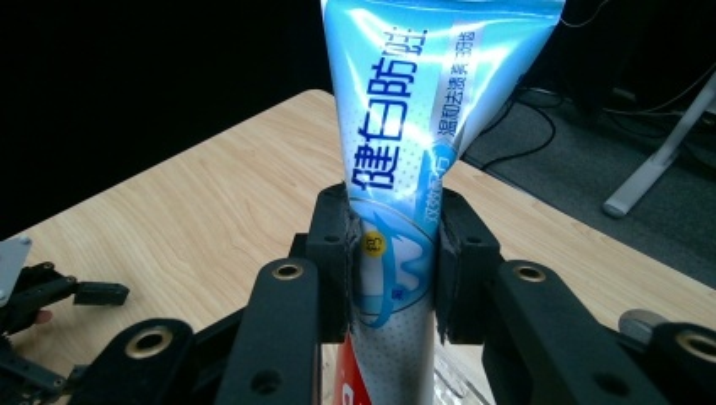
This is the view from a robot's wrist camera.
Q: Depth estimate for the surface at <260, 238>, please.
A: 0.40 meters
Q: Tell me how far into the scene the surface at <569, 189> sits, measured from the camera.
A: 1.32 meters
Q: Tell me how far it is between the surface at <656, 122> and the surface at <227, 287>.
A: 1.91 meters
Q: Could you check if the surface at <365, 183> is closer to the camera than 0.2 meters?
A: yes
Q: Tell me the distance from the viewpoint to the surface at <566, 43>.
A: 1.40 meters
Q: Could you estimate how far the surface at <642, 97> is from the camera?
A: 1.65 meters
